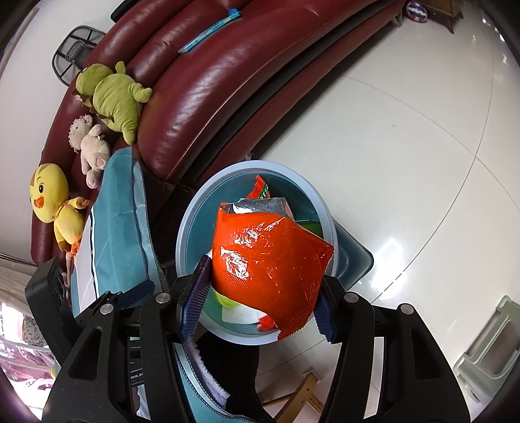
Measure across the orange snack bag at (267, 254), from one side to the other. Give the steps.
True span: about 4.9 cm
Edges: (250, 306), (281, 215)
Span in pixels = sqrt((281 - 250)^2 + (306 - 215)^2) = 96 px
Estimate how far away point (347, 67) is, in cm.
69.5
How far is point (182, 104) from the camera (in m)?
0.471
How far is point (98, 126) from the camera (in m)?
0.643
